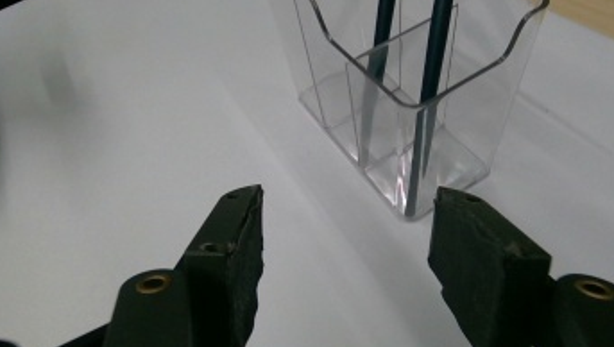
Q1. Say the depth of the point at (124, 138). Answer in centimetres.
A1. Roughly 29.3 cm.

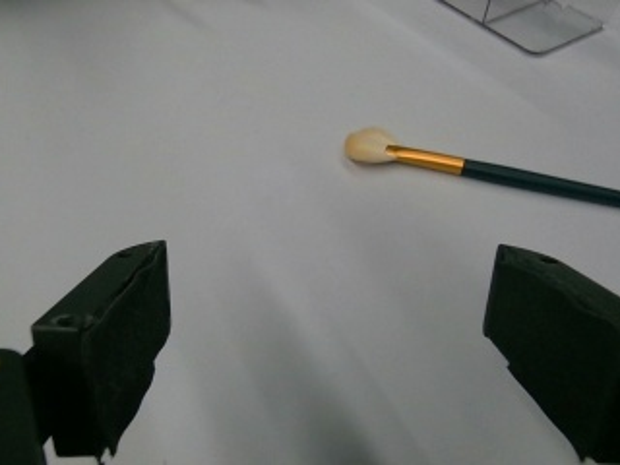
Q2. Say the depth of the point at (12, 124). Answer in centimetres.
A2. Roughly 24.3 cm.

